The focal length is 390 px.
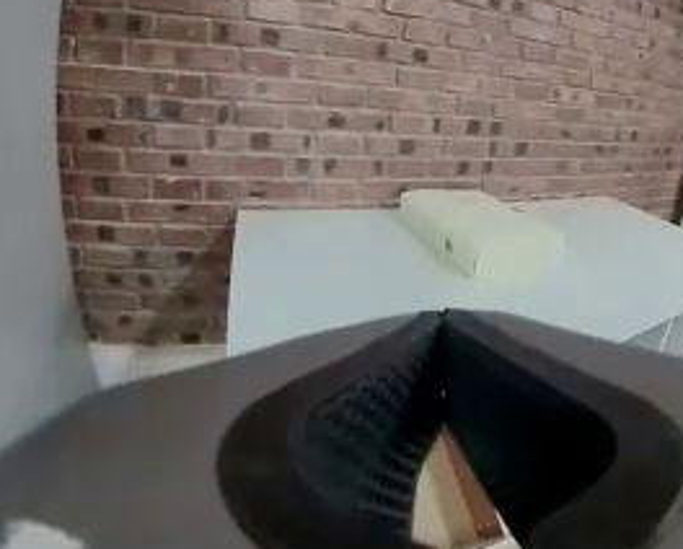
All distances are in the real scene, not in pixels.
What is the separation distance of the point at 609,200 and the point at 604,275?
0.646m

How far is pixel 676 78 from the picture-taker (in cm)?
102.8

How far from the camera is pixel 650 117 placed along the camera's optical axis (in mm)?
1089

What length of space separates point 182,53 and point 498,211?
79.1 cm

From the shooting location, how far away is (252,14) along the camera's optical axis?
0.713 m

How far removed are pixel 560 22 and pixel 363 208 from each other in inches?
31.45

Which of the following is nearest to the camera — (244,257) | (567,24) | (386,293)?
(386,293)

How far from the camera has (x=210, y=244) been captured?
97.4 centimetres

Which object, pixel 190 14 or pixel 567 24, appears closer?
pixel 190 14

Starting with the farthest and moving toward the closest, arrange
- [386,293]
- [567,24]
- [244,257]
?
[567,24] → [244,257] → [386,293]

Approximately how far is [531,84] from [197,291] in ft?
3.496

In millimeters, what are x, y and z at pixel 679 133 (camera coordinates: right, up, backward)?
(1406, 485, -1172)

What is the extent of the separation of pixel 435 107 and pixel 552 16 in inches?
18.42

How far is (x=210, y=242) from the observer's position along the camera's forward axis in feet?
3.184

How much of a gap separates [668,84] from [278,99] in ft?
4.776

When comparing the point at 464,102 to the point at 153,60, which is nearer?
the point at 153,60

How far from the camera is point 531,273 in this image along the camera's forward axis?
0.728 meters

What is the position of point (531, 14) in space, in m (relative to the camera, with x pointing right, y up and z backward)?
(0.509, 0.690, -0.807)

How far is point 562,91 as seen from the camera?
954 mm

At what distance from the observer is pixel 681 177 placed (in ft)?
4.272

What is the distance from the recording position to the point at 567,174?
111.3cm

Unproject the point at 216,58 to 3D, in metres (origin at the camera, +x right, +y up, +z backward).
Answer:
(-0.290, 0.433, -0.751)

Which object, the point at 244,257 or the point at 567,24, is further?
the point at 567,24
